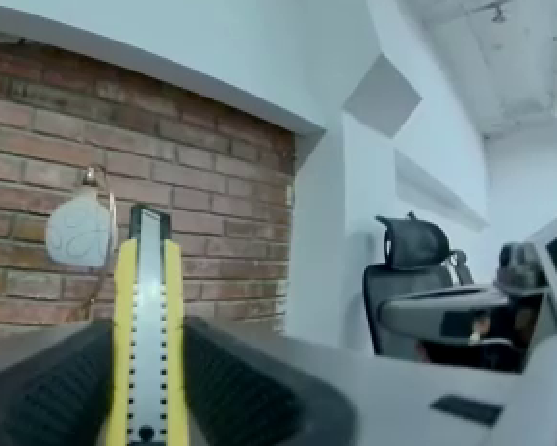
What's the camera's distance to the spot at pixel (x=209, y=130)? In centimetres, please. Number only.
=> 77.2
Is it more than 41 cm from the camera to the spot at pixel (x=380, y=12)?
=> yes
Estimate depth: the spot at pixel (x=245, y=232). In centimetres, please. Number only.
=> 87.9
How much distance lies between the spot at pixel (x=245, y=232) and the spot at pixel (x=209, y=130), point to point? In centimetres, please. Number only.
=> 31.7
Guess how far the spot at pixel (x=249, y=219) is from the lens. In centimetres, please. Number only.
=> 89.0
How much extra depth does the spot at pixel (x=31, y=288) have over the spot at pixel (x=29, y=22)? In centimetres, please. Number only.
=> 12.1
